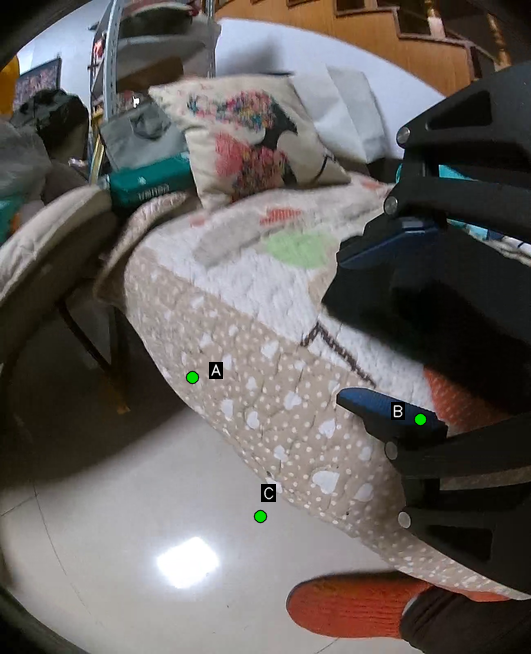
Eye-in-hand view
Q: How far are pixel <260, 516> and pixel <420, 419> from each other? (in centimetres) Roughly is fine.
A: 41
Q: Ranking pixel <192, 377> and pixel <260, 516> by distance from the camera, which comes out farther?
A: pixel <260, 516>
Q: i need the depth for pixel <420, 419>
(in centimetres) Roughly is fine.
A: 7
